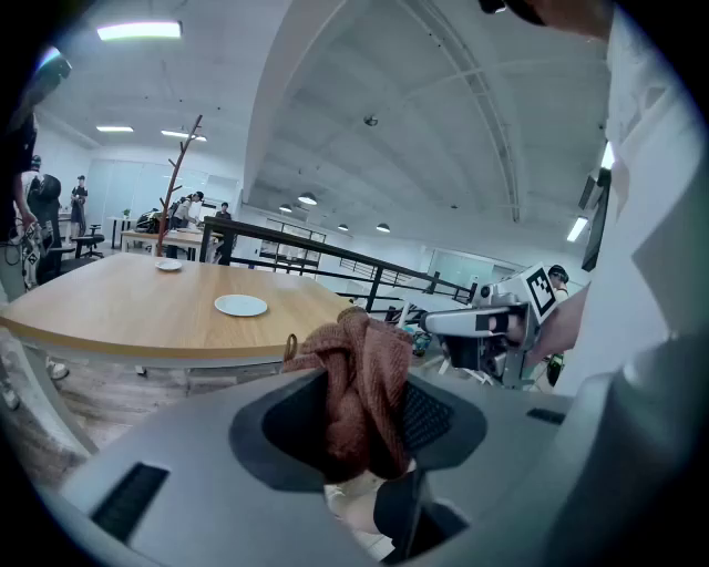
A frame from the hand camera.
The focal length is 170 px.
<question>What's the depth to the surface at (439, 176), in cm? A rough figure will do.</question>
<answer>around 357 cm</answer>
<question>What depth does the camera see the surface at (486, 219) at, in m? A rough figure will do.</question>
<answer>around 4.27 m</answer>
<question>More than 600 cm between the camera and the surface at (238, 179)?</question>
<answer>no</answer>
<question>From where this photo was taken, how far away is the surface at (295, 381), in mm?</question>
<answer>around 83 mm</answer>
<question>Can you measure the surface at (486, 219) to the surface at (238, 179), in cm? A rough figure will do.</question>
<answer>around 761 cm</answer>
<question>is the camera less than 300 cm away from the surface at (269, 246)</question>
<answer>no</answer>
